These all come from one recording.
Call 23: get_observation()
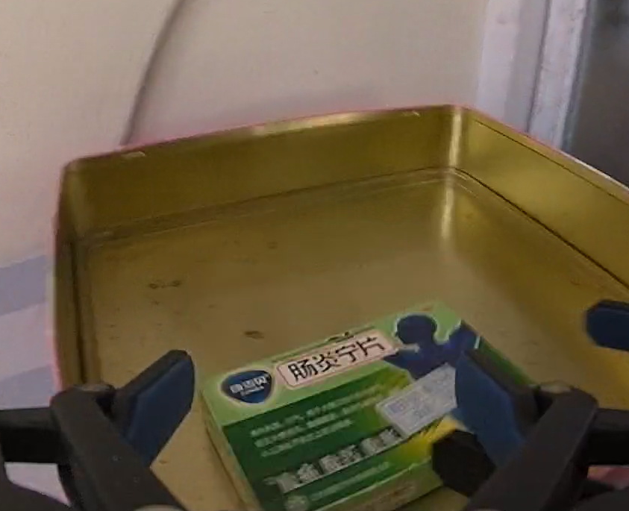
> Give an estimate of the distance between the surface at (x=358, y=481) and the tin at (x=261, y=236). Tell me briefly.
0.224 m
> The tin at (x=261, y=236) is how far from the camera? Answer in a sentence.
It's 0.380 m away.
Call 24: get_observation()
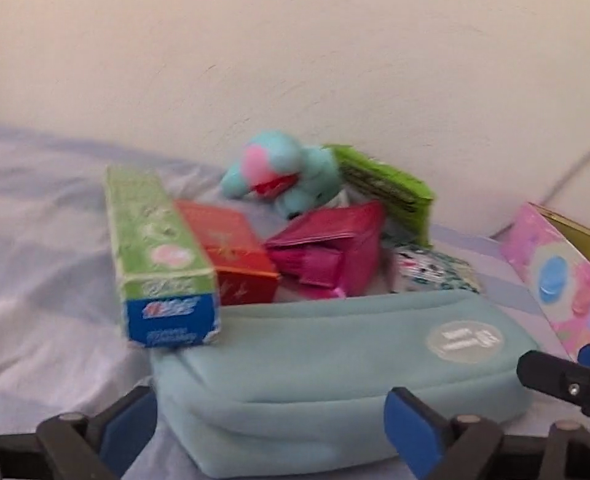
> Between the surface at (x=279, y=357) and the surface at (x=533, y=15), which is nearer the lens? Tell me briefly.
The surface at (x=279, y=357), I think.
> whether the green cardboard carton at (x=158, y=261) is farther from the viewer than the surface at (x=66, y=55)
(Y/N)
N.
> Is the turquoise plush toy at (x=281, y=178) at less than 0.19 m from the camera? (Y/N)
N.
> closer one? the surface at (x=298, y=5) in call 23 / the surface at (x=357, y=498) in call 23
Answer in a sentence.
It looks like the surface at (x=357, y=498) in call 23 is nearer.
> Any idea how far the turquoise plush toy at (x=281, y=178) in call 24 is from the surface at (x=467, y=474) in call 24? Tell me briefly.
~0.329 m
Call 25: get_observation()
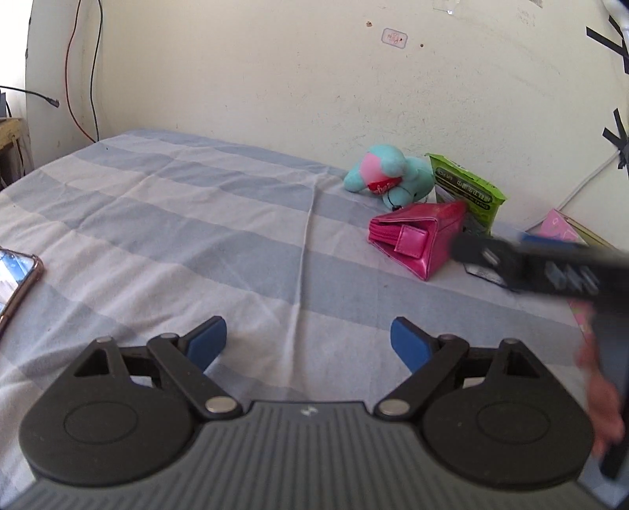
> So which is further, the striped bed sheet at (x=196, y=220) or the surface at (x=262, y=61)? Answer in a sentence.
The surface at (x=262, y=61) is the farther one.
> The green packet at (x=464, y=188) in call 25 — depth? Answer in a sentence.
The green packet at (x=464, y=188) in call 25 sits about 0.253 m away.
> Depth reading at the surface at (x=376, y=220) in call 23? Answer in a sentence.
It's 0.404 m away.
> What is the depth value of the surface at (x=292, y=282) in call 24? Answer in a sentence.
The camera is 0.300 m from the surface at (x=292, y=282) in call 24.
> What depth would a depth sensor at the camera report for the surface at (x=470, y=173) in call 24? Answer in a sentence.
The camera is 0.523 m from the surface at (x=470, y=173) in call 24.
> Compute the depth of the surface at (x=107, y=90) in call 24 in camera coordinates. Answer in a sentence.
It's about 0.444 m away.
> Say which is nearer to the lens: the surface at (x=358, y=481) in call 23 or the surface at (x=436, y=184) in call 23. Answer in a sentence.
That's the surface at (x=358, y=481) in call 23.
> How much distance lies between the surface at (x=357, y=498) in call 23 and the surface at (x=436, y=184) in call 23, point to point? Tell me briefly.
Somewhere around 0.317 m.
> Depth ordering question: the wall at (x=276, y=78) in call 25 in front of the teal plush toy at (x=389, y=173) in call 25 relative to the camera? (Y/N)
N.
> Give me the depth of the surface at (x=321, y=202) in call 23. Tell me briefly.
0.419 m, roughly.
